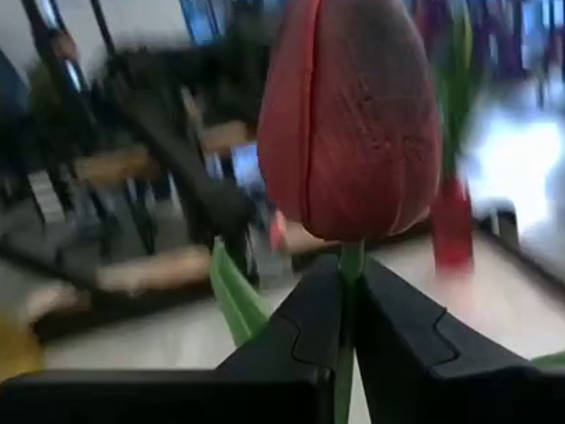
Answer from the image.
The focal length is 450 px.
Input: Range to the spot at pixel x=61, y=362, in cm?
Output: Roughly 60.1 cm
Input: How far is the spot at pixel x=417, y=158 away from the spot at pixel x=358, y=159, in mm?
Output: Roughly 11 mm
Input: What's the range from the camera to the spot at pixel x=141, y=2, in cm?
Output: Roughly 324.4 cm
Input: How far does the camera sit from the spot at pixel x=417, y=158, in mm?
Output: Roughly 82 mm
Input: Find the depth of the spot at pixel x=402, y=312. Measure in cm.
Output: Roughly 7.4 cm
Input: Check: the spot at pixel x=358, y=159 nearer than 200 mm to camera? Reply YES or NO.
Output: YES
